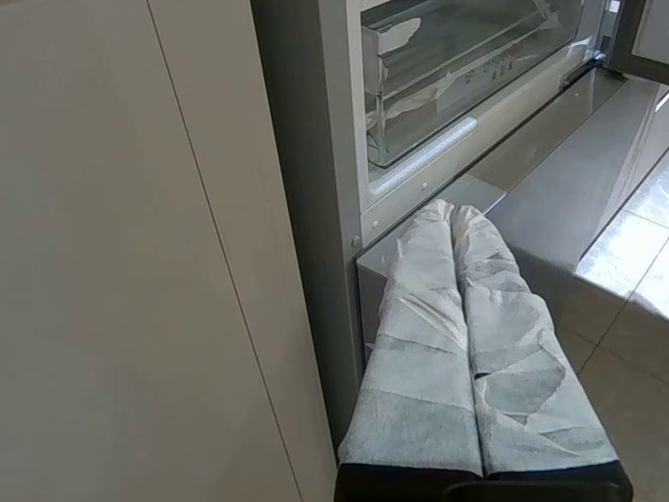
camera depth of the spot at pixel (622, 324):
1.29m
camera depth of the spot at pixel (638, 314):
1.30m
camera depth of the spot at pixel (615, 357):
1.23m
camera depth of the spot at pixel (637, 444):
1.08m
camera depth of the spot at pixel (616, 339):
1.26m
